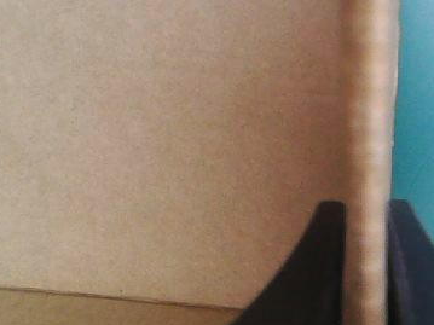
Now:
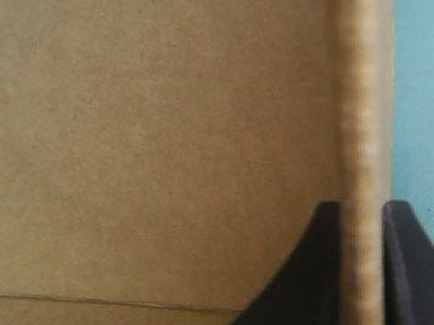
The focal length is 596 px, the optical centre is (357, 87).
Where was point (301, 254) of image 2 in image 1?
on the gripper
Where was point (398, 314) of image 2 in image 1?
on the gripper
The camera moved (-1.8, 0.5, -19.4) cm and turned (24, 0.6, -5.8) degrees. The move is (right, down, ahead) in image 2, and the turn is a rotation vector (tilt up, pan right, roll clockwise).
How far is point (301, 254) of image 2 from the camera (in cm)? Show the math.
In image 1: it moves with the camera, so can't triangulate
Depth ≈ 9.5 cm
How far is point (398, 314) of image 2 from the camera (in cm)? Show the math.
In image 1: it moves with the camera, so can't triangulate
Depth ≈ 8.1 cm
